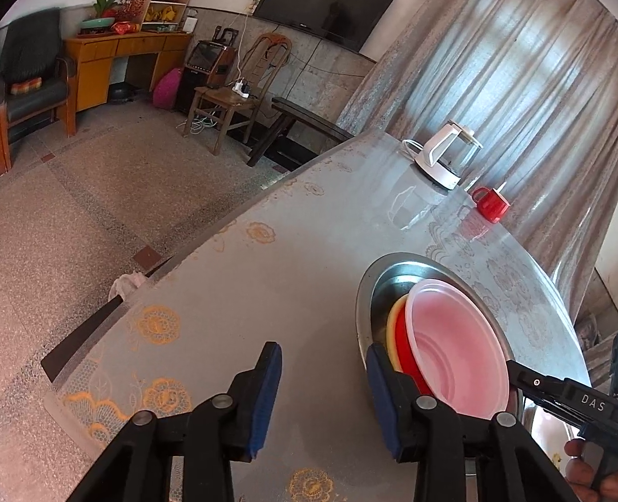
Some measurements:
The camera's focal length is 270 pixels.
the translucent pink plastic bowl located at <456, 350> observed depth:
189 mm
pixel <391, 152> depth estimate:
647 mm
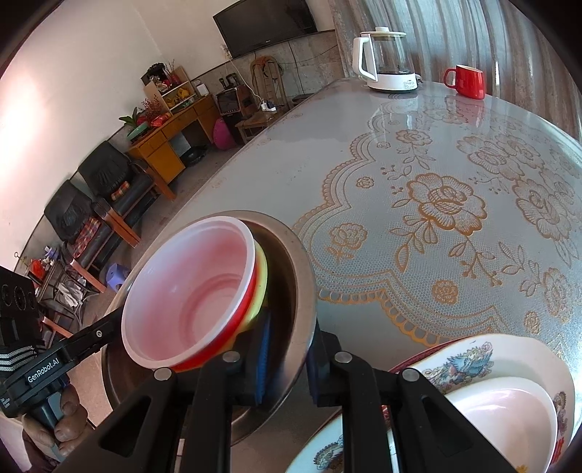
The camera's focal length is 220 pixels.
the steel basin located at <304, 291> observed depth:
105 mm
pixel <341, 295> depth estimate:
162 mm
